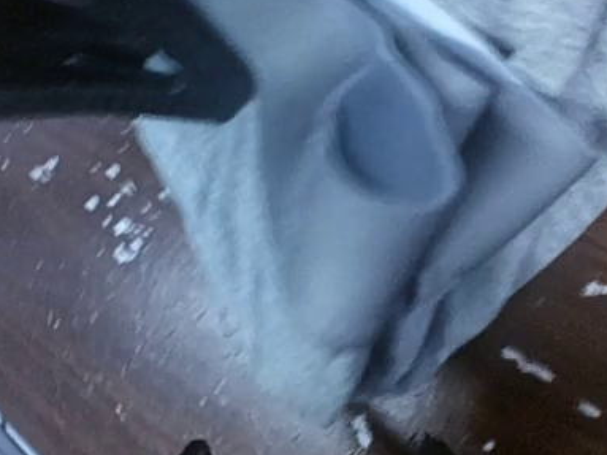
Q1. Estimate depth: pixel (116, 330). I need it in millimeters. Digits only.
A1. 157

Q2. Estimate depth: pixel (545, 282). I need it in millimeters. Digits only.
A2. 104

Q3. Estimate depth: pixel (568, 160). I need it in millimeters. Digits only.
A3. 85

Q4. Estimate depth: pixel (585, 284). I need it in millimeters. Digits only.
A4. 100

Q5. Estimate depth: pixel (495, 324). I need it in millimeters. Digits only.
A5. 108

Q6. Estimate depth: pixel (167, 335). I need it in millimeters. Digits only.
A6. 148

